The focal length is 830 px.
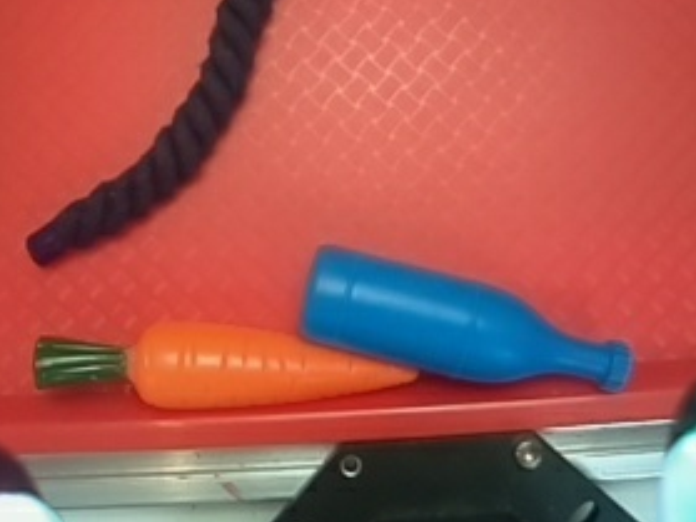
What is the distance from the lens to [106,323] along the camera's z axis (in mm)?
290

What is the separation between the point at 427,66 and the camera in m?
0.288

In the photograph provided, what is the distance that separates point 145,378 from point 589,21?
19.7 cm

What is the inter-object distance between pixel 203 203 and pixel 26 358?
0.269ft

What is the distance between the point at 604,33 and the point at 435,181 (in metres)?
0.082

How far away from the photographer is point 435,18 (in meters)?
0.288

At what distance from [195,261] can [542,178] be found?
0.125m

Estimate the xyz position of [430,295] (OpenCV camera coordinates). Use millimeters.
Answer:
(26, 11, 263)

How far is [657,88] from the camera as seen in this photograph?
28.8 centimetres

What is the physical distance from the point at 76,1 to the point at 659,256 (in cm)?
22.7

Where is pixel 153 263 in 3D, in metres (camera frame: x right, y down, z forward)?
(-0.068, 0.001, 0.289)

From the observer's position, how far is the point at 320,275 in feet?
0.865

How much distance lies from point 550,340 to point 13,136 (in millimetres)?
199

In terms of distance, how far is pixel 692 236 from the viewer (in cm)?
28.7

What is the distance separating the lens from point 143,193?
28.3 centimetres

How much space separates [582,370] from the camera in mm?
270

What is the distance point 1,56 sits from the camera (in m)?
0.292

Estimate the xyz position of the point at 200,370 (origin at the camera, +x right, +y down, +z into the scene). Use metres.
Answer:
(-0.048, 0.036, 0.271)
